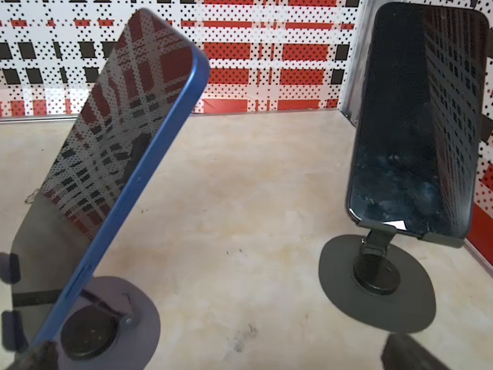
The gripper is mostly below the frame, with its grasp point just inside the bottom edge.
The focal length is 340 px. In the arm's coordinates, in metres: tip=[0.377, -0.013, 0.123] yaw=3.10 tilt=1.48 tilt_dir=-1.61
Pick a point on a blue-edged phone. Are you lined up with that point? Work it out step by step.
Blue-edged phone: pixel (108, 172)
Going straight down, the gripper lands: below the picture
Error right in the picture: about -0.044 m
Error up in the picture: about 0.061 m
Picture right, in the arm's axes = (cos(yaw), sin(yaw)) = (cos(3.10), sin(3.10)) = (-0.999, 0.042)
Picture up, in the arm's axes = (-sin(yaw), cos(yaw)) = (-0.042, -0.999)
Move = error right * picture right + error up * picture up = -0.044 * (-0.999, 0.042) + 0.061 * (-0.042, -0.999) = (0.041, -0.063) m
Goal = tip + move = (0.377, -0.013) + (0.041, -0.063) = (0.418, -0.076) m
Distance to move = sqrt(0.041^2 + (-0.063)^2) = 0.075 m
Lined up (within 0.02 m)? 0.075 >= 0.02, so no
